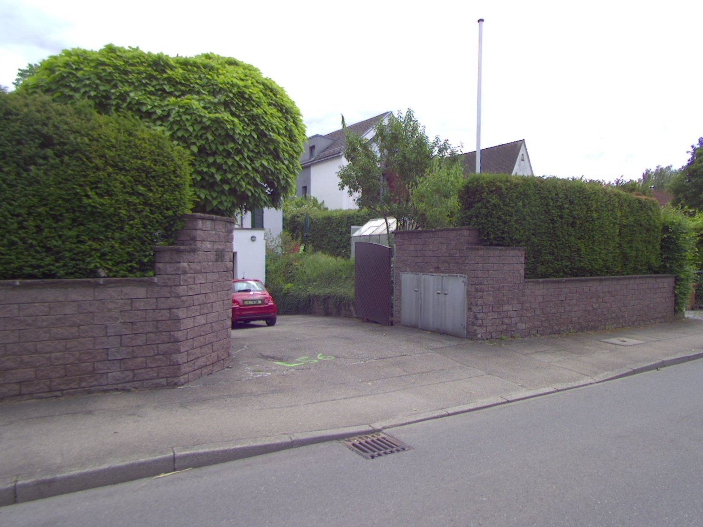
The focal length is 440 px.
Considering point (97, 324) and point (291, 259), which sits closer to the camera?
point (97, 324)

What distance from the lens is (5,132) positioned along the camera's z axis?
4304mm

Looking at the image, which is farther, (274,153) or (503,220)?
(503,220)

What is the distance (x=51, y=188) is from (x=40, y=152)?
36 centimetres

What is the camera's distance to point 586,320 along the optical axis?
10.2 meters

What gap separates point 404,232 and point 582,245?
412 centimetres

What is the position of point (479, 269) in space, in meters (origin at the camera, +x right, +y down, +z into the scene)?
(2.45, 0.11, 8.45)

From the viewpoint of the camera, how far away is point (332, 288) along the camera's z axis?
15155mm

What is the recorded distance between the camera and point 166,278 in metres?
4.97

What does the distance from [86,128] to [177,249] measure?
157cm

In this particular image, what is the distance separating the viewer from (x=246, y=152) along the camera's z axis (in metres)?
7.12

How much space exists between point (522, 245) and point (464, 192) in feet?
5.36

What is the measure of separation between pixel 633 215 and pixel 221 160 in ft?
33.8

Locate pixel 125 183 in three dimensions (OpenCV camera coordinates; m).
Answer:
(-2.62, -0.89, 5.00)

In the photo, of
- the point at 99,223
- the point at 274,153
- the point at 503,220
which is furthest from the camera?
the point at 503,220

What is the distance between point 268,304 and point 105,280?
870cm

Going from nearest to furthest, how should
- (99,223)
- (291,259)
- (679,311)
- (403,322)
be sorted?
1. (99,223)
2. (403,322)
3. (679,311)
4. (291,259)

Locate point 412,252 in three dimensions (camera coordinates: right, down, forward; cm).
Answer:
(138, -23, 994)

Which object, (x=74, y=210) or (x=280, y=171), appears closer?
(x=74, y=210)

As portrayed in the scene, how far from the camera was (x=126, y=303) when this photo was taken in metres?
4.75

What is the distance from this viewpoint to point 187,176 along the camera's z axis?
5.58 meters

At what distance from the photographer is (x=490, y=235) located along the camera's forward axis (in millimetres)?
8980

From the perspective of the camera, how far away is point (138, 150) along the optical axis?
5046 mm
